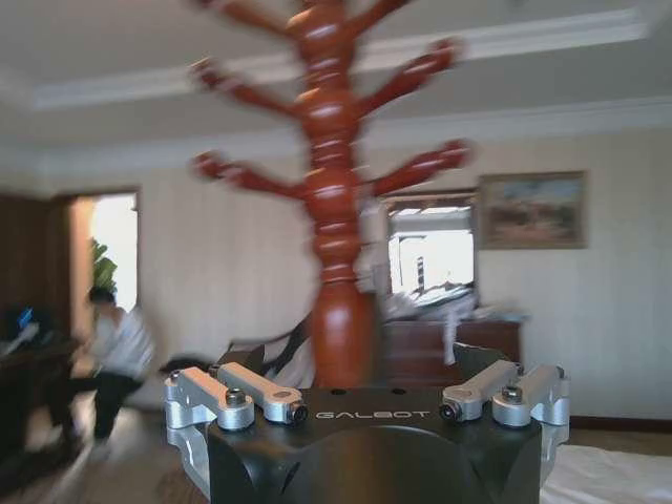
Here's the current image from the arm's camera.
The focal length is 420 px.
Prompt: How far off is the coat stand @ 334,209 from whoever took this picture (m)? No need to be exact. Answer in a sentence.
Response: Along the camera's viewing axis, the coat stand @ 334,209 is 0.5 metres out.

